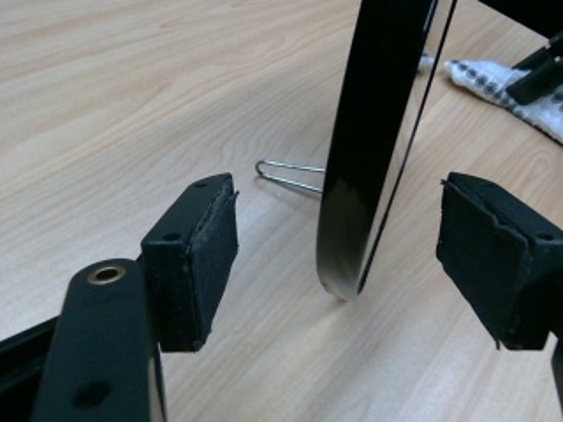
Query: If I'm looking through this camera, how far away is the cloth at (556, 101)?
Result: The camera is 310 mm from the cloth at (556, 101).
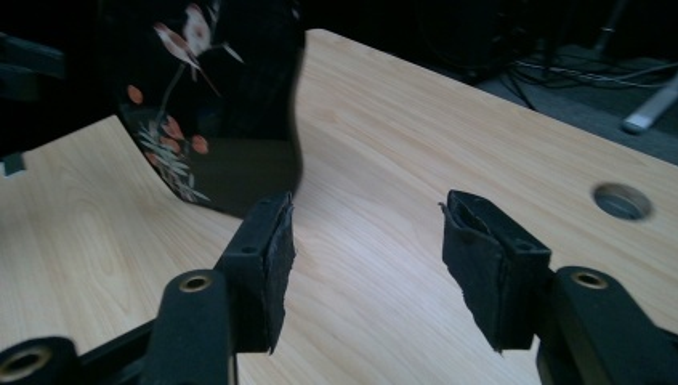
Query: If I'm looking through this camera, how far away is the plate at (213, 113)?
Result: The camera is 271 mm from the plate at (213, 113).
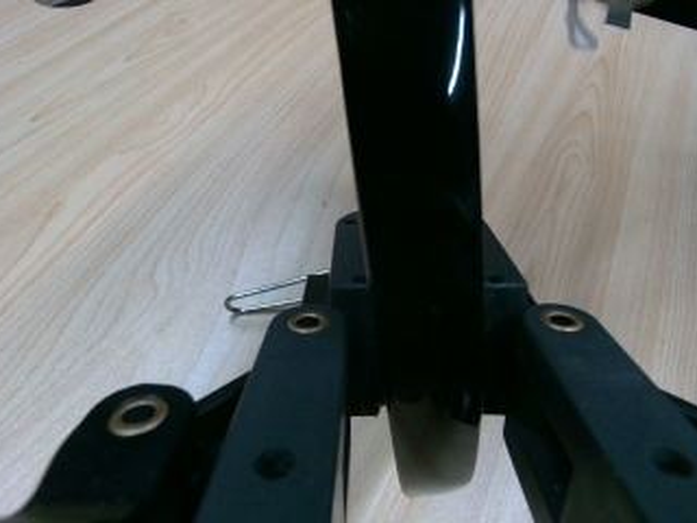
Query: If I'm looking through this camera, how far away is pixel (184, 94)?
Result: The camera is 309 mm from pixel (184, 94).
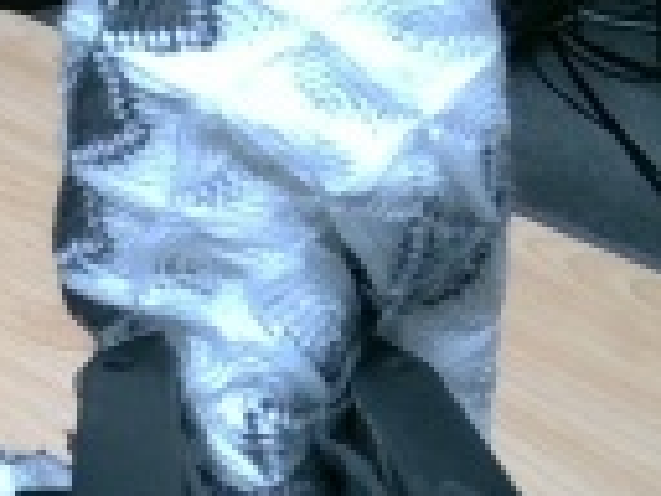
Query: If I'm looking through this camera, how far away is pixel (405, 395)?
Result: The camera is 89 mm from pixel (405, 395).
